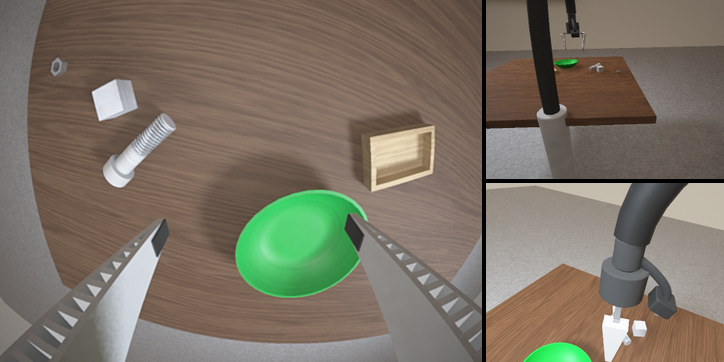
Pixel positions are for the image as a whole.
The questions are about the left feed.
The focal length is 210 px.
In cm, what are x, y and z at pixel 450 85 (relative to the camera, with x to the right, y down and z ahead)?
(26.9, -12.2, 15.9)

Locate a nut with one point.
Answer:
[56, 66]

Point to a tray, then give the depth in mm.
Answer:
[397,155], 195 mm

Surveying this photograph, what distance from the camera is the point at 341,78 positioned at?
172 millimetres

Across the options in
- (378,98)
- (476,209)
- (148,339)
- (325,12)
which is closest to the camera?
(325,12)

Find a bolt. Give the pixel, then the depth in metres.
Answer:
[137, 151], 0.177 metres

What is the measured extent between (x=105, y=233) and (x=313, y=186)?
10.49 inches

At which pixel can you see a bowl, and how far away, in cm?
[299, 244], 23.6 cm

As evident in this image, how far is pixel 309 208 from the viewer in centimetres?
21.8

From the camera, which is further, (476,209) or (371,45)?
(476,209)

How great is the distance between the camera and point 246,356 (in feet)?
5.090

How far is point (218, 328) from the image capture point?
316 mm

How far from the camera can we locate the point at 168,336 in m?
1.447

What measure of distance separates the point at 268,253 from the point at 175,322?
237 millimetres

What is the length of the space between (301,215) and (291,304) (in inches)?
6.58

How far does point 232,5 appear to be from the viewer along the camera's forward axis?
0.150 meters

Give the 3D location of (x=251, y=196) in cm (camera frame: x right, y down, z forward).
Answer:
(1.1, 1.6, 21.9)

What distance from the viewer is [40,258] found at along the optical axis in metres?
1.207

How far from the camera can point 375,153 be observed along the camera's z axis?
18.0 centimetres

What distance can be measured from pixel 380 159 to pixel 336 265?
134 mm

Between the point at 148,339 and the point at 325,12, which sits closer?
the point at 325,12

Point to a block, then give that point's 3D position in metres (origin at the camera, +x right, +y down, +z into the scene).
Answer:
(114,99), at (-0.110, -0.071, 0.155)
